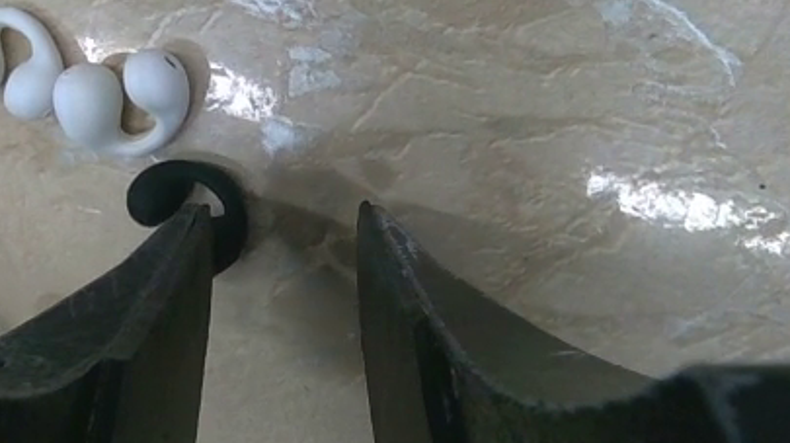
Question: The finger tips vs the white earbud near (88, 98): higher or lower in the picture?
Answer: The finger tips are lower in the picture.

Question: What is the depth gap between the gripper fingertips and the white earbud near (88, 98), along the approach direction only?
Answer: That'd be 0.02 m.

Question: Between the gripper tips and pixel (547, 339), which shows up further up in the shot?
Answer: The gripper tips are further up in the shot.

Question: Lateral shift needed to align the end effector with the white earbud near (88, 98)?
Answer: Roughly 0.04 m to the left for the white earbud near (88, 98).

